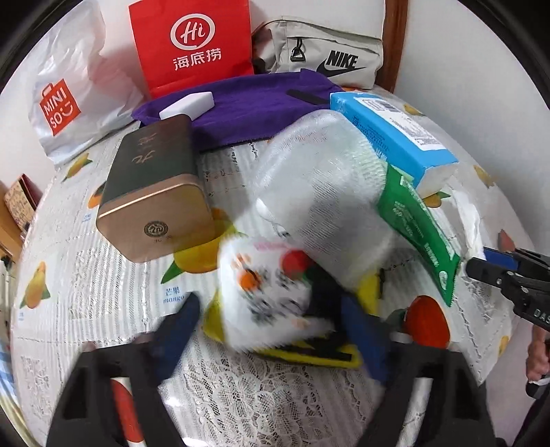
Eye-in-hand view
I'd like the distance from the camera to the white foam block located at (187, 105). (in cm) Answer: Estimated at 24.8 cm.
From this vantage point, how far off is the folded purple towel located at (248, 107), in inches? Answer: It's 11.7 in away.
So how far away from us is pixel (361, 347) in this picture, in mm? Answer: I'd estimate 77 mm.
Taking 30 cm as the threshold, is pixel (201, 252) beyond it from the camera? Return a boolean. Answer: False
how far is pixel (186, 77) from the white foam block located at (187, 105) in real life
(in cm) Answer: Best guess: 15.1 cm.
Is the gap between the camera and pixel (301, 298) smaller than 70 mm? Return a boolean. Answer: False
